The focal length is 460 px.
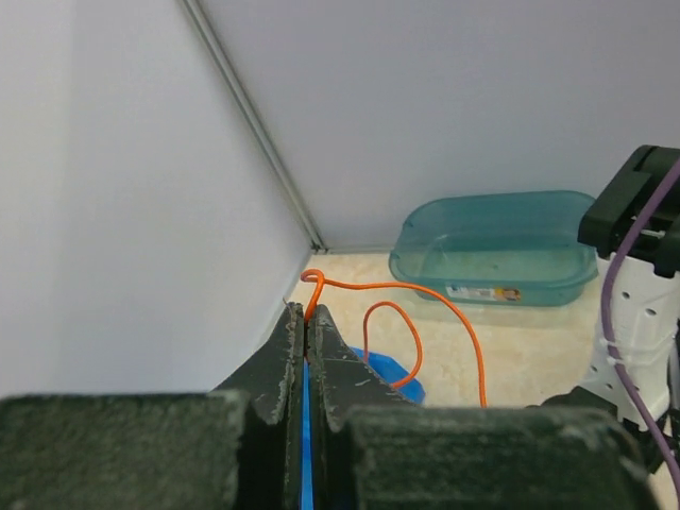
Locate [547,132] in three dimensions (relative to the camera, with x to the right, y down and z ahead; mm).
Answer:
(362, -215, 828)

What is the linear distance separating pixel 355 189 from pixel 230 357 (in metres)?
0.468

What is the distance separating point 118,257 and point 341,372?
73.7 cm

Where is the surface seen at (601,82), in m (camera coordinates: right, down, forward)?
(0.408, -0.270, 0.743)

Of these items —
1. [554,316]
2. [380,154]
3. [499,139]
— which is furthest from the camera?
[380,154]

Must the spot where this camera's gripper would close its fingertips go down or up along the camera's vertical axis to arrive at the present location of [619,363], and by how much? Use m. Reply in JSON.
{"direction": "down", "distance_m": 0.079}

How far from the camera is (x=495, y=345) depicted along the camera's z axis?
79.6cm

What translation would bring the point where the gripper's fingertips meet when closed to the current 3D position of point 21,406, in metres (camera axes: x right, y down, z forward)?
(-0.013, -0.008, -0.117)

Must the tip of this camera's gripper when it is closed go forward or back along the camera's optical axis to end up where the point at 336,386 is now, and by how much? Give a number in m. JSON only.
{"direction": "back", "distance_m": 0.067}

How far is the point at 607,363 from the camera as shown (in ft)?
1.444

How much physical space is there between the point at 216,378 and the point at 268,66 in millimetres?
641

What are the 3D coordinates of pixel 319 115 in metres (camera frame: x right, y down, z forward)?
(-0.045, -0.292, 0.959)

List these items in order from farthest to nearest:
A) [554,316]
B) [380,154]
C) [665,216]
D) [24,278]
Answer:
[380,154] → [554,316] → [24,278] → [665,216]

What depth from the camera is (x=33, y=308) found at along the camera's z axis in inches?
24.00

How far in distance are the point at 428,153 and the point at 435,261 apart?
227 mm

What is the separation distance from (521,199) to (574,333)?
28.7cm

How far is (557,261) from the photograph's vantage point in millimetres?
880

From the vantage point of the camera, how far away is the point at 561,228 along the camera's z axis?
2.975ft

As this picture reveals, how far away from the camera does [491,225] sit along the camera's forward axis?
38.26 inches

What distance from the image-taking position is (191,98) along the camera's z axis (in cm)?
86.8

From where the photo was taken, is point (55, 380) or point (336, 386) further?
point (55, 380)

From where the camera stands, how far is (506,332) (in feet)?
2.655

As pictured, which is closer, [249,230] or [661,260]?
[661,260]

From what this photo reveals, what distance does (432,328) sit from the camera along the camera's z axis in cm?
86.9

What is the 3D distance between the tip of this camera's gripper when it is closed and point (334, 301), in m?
0.873

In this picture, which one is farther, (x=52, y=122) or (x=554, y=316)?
(x=554, y=316)

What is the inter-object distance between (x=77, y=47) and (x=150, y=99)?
14.1cm
